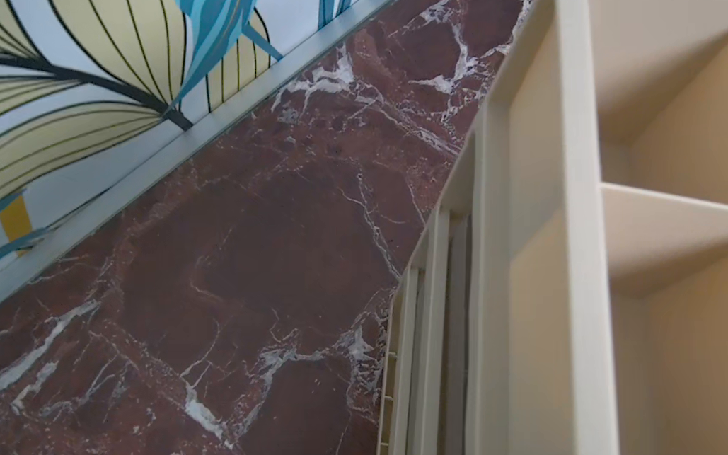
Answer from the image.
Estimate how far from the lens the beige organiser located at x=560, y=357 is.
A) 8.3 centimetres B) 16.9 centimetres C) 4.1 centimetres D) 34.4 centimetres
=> A
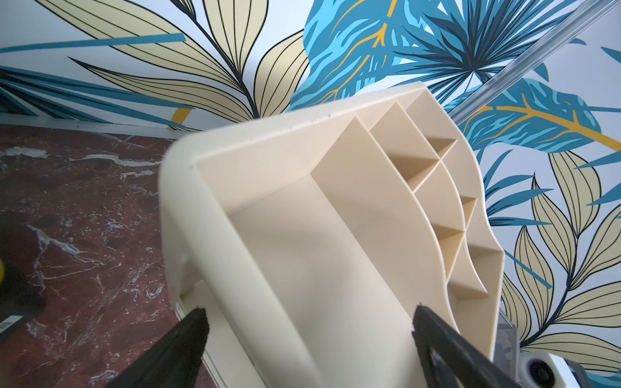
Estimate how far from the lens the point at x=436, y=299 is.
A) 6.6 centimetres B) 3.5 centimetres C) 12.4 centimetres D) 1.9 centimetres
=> C
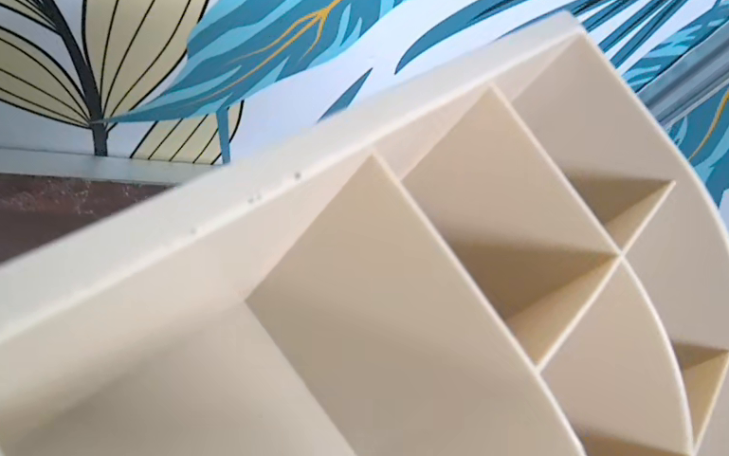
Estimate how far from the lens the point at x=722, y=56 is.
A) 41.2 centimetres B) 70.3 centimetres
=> B
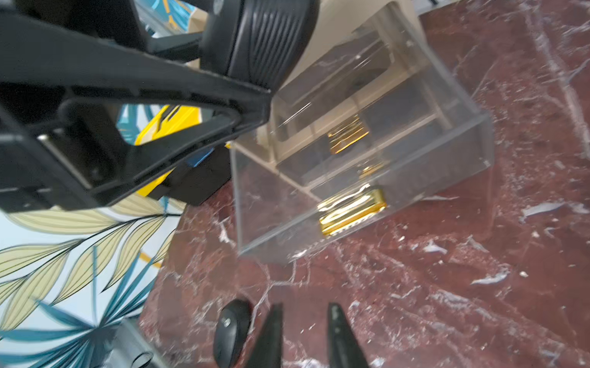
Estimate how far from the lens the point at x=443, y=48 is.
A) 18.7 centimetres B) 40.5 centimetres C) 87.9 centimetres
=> B
